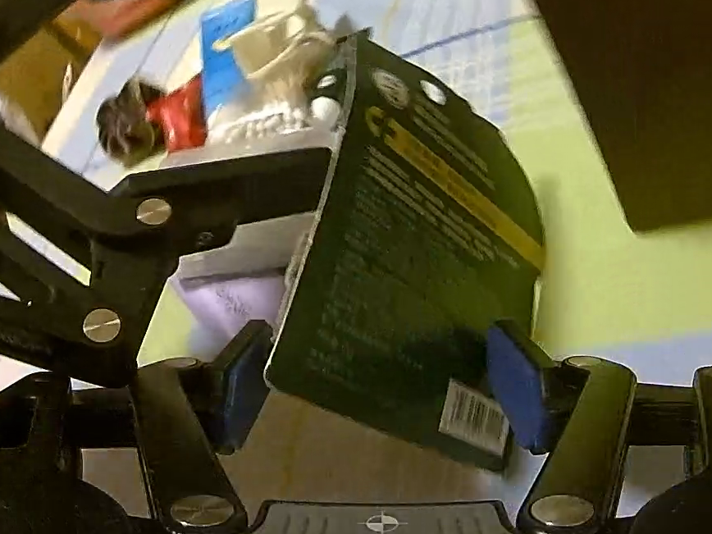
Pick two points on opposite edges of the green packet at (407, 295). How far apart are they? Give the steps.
Physical span ≈ 8.4 cm
Edge pixels: (384, 430), (444, 84)
Span in pixels = sqrt((444 - 384)^2 + (430 - 84)^2) = 351 px
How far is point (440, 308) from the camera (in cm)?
13.4
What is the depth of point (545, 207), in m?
0.215
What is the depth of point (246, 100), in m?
0.335
